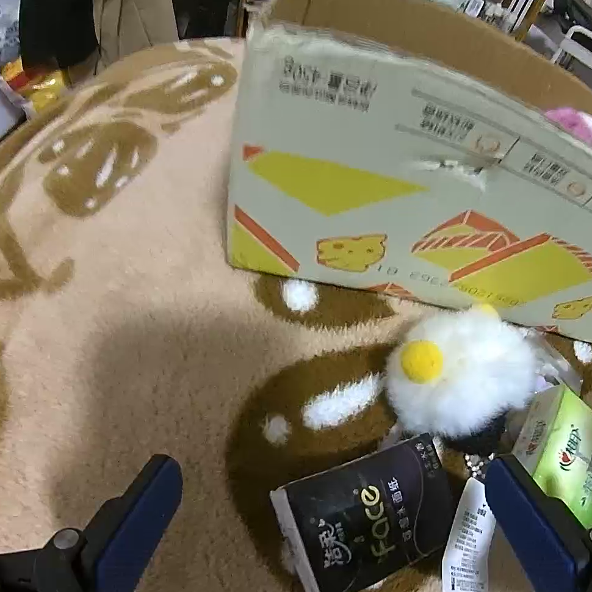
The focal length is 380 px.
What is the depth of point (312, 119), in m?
0.09
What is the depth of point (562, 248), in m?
0.13
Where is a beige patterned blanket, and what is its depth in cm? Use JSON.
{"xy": [96, 350], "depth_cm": 14.0}
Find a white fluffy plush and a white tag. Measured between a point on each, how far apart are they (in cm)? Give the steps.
White fluffy plush: at (462, 375), depth ≈ 12.9 cm
White tag: at (468, 539), depth ≈ 13.7 cm
Gap across the image ≈ 7.2 cm
Depth gap = 13.7 − 12.9 = 0.8 cm
Straight-line distance = √(gap across the image² + depth gap²) = √(7.2² + 0.8²) = 7.2 cm
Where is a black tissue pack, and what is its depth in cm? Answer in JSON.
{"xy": [370, 521], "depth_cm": 11.9}
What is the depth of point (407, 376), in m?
0.14
